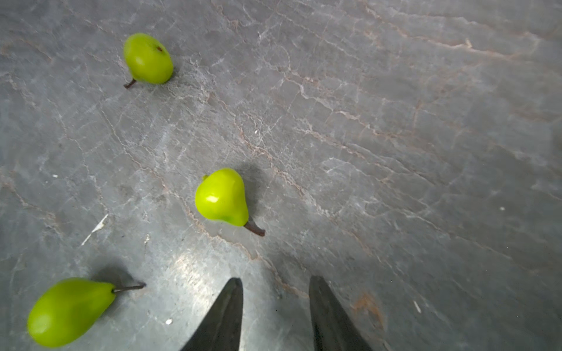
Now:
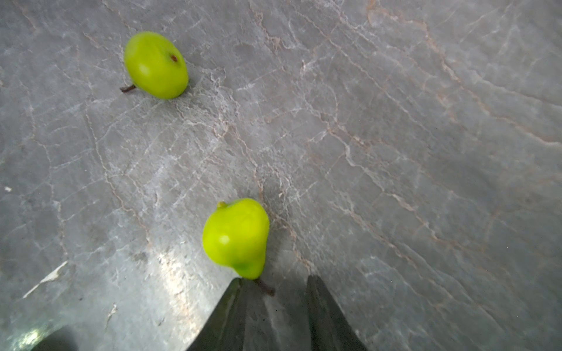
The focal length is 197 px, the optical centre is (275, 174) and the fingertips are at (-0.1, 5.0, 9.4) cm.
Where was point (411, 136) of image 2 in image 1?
[348, 66]
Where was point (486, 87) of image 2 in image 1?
[402, 17]
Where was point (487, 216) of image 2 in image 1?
[413, 109]
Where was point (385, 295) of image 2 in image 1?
[344, 182]
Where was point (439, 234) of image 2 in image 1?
[378, 131]
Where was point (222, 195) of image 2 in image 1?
[213, 142]
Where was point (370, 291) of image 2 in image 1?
[332, 182]
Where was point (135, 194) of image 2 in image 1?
[149, 157]
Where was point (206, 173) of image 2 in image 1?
[198, 129]
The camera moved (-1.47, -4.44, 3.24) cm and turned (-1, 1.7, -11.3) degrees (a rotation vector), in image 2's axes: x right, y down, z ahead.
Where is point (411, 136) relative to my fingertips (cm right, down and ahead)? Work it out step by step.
Match in image 1: (348, 66)
Lens distortion: small, but non-square pixels can throw off triangulation
Estimated depth ≈ 11.4 cm
Right of the camera = (x - centre x) * depth / focal length = (411 - 275) * 11.4 / 197 = 7.9 cm
Down from the camera = (y - centre y) * depth / focal length = (136 - 174) * 11.4 / 197 = -2.2 cm
From the fingertips = (right, down, depth) - fingertips = (7.9, -2.2, 11.4) - (-0.1, 5.0, 9.4) = (8.0, -7.2, 2.0) cm
If I closed now, would that point be between the fingertips? no
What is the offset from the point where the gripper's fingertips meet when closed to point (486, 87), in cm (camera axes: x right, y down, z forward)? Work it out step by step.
Match in image 1: (402, 17)
Lens distortion: small
With the camera's turn undone = (402, 17) rotated by (1, -1.7, 11.3) degrees = (424, 42)
Disparity in x = 424 - 486 = -62 px
Pixels from centre = 424 - 275 = 149 px
Depth = (focal length * move right - pixels from centre * move ahead) / disparity = (197 * (-1.47) - 149 * 3.24) / (-62) = (-289.59 - 482.76) / (-62) = -772.35 / (-62) = 12.5 cm
Right of the camera ≈ 13.4 cm
Down from the camera ≈ -5.2 cm
From the fingertips = (right, down, depth) - fingertips = (13.4, -5.2, 12.5) - (-0.1, 5.0, 9.4) = (13.5, -10.2, 3.1) cm
If I closed now, would that point be between the fingertips? no
